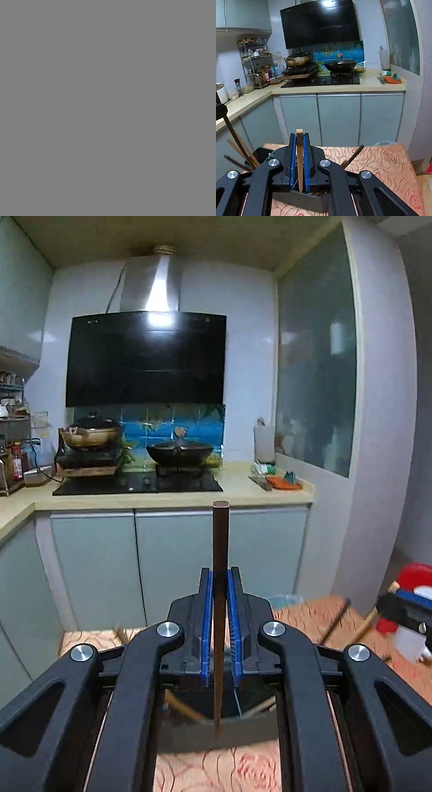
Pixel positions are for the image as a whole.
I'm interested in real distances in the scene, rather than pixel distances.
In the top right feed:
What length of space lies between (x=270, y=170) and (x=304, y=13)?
5.102 feet

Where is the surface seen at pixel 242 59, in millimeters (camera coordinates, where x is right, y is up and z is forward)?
(-888, 546, 1184)

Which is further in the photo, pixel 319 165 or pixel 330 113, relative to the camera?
pixel 330 113

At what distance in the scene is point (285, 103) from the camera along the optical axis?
119.4 cm

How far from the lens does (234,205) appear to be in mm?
41

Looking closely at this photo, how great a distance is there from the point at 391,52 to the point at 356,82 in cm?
60.1

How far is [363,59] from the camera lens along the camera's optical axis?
1404 millimetres

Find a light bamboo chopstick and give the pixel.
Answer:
(300, 158)

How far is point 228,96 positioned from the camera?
102.0 cm

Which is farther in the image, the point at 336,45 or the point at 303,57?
the point at 336,45

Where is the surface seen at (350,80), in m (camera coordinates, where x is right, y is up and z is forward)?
(0.254, 0.255, 1.197)

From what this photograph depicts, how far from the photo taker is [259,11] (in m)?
1.148

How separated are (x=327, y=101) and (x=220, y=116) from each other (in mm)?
990

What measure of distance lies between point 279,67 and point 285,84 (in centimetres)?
38.3

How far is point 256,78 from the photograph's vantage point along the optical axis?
1257 millimetres

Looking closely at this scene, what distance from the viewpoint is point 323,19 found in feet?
3.892

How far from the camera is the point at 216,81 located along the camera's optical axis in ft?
3.285

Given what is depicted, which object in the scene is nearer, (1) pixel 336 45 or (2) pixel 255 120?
(2) pixel 255 120

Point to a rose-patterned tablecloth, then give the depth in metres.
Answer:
[386, 168], 0.405 metres
